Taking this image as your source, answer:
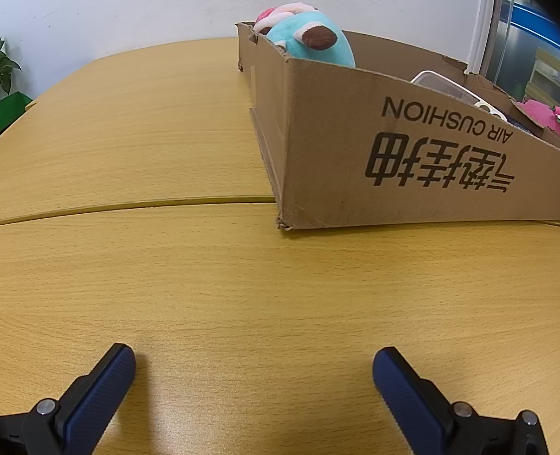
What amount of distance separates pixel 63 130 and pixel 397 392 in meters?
0.368

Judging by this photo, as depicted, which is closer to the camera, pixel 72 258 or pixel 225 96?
pixel 72 258

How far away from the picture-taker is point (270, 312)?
120 mm

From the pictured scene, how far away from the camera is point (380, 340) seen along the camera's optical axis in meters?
0.114

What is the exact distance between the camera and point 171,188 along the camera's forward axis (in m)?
0.168

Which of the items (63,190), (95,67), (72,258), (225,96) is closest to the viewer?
(72,258)

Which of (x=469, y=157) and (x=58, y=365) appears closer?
(x=58, y=365)

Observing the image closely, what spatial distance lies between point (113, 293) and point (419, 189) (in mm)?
170

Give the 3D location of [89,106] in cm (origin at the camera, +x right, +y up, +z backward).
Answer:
(-23.8, 16.8, -28.0)

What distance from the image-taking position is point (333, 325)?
0.118 meters

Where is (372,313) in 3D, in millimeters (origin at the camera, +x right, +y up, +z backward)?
(44, -39, -123)

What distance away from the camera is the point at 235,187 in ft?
0.564

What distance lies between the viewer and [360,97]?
10.1 cm

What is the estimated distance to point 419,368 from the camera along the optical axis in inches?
4.14

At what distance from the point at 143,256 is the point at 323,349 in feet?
0.327

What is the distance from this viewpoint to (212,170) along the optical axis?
183 mm

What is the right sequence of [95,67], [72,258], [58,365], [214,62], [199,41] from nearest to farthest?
[58,365]
[72,258]
[214,62]
[95,67]
[199,41]

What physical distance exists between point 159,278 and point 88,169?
130 millimetres

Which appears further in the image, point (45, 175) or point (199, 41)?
point (199, 41)

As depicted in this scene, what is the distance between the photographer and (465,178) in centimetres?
14.1

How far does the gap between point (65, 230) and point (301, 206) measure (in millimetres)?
146

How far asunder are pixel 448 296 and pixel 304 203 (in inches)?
3.73

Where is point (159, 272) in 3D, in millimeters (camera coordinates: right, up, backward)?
(-59, -21, -128)
